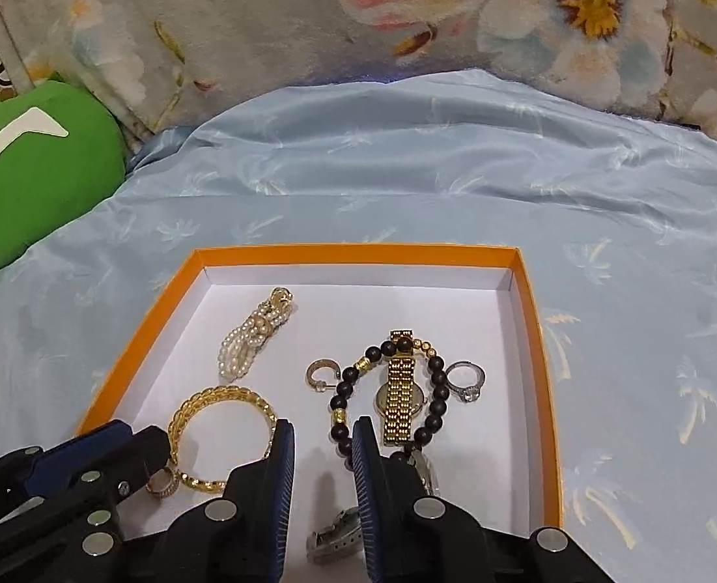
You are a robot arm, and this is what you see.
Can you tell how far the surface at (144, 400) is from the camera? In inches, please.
7.7 in
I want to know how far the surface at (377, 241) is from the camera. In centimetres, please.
29.1 cm
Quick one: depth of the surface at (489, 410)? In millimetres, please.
176 mm
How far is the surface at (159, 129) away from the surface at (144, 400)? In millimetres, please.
453 mm
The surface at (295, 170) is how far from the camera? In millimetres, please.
376 mm
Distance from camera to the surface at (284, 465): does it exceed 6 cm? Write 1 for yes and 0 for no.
1
